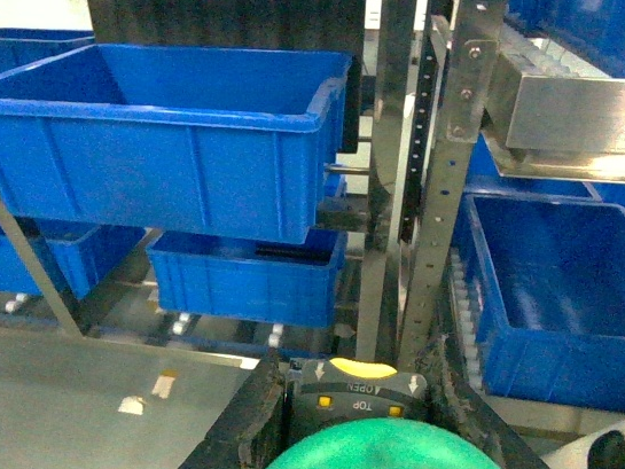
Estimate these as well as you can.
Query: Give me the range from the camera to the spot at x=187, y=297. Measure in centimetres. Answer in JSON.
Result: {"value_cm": 104.7}
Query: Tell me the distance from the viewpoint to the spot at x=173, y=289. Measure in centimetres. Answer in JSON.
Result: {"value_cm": 104.1}
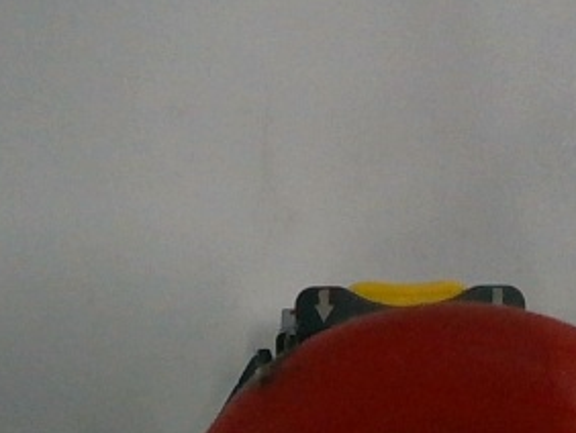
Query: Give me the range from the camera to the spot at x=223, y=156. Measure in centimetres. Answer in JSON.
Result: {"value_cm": 12.5}
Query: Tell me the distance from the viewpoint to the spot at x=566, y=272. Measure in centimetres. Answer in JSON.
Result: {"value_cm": 12.0}
